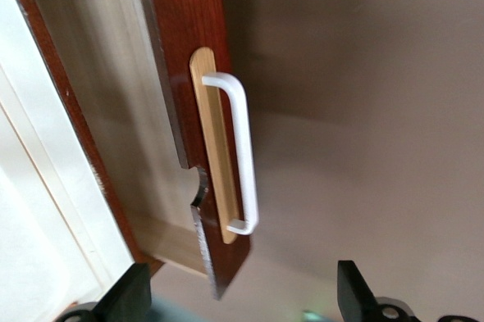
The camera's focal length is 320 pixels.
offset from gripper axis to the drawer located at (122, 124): 6 inches left, 2 inches up.
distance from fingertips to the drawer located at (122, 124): 10 inches.
